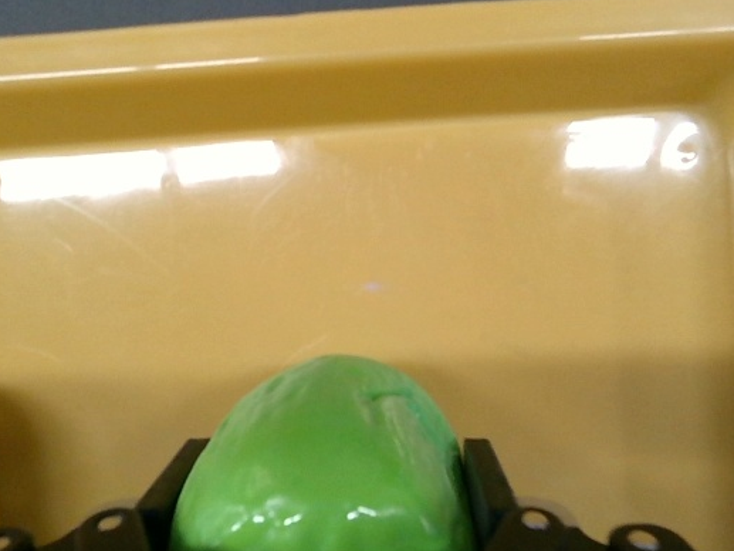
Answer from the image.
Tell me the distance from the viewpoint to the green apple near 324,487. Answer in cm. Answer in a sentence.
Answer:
The range from the camera to the green apple near 324,487 is 10.8cm.
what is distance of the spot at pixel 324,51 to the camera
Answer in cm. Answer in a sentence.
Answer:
In camera coordinates, the spot at pixel 324,51 has a depth of 15.5cm.
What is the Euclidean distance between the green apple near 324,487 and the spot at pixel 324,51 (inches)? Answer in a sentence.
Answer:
The actual distance between the green apple near 324,487 and the spot at pixel 324,51 is close to 4.5in.
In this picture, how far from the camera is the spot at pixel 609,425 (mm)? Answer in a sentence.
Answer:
The spot at pixel 609,425 appears at a camera distance of 179mm.
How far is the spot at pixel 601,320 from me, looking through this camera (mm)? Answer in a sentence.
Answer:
The spot at pixel 601,320 lies at roughly 179mm from the camera.
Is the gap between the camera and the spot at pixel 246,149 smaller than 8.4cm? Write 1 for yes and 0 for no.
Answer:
0
